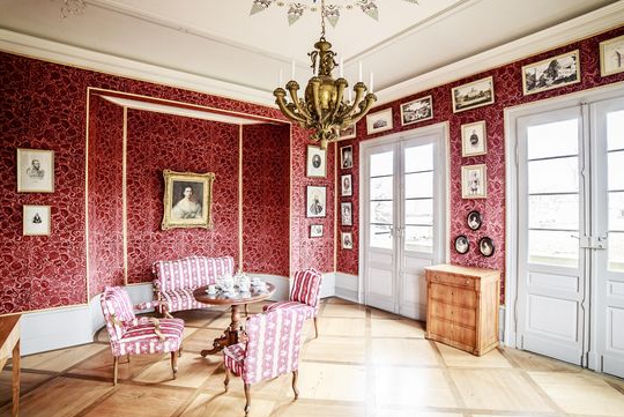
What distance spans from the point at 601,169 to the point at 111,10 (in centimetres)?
541

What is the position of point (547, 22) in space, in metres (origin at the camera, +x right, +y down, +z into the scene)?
(2.60, -2.05, 3.58)

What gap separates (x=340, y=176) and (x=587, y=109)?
13.2ft

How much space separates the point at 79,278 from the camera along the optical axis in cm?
441

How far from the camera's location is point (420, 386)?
3253 millimetres

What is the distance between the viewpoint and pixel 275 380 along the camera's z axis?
3.45m

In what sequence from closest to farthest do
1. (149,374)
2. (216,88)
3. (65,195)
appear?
1. (149,374)
2. (65,195)
3. (216,88)

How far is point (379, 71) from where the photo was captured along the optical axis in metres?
4.99

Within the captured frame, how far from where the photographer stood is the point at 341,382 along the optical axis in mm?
3365

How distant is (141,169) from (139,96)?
56.4 inches

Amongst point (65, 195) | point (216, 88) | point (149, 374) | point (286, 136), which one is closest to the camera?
point (149, 374)

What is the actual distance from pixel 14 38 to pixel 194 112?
7.80 feet

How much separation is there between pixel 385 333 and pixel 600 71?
4050 millimetres

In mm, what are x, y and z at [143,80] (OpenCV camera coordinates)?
(-2381, -1824, 4832)

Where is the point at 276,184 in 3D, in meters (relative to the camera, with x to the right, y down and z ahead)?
(-0.67, -0.47, 6.50)

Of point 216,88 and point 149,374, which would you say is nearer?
point 149,374

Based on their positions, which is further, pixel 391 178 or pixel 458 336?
pixel 391 178

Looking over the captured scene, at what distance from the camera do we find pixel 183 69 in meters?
4.99

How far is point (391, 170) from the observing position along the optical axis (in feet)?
18.8

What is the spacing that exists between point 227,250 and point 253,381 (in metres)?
3.99

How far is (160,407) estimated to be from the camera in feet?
9.81

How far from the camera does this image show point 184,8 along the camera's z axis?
11.5 feet

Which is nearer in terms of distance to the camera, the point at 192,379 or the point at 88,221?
the point at 192,379
